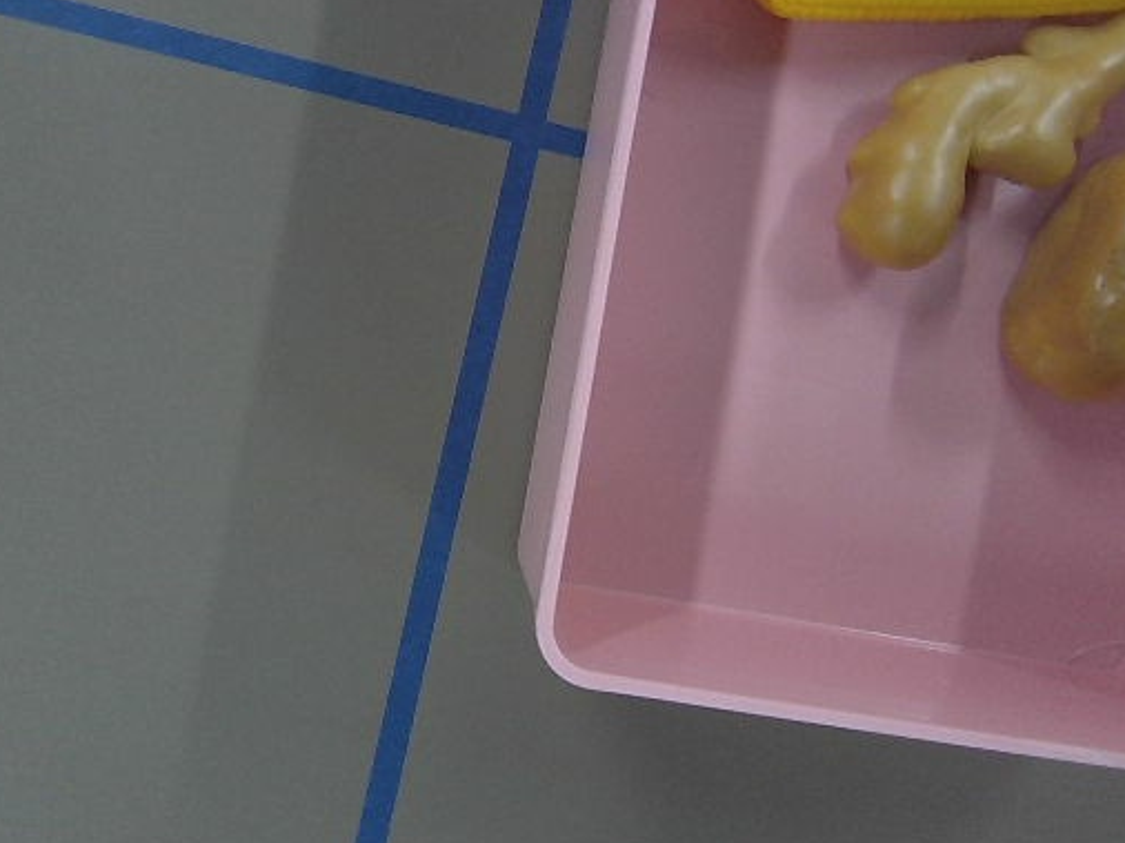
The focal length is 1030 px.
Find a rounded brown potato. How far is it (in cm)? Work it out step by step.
Pixel: (1101, 274)
Edge pixels: (1090, 170), (1090, 399)
Span in the image = 399 - 170 = 229 px
Physical span ~ 7.7 cm
Distance from the camera = focal length * physical span / span in the image = 1030 * 7.7 / 229 = 34.6 cm
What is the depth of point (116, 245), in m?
0.335
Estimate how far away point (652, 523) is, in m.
0.348
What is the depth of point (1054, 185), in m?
0.370
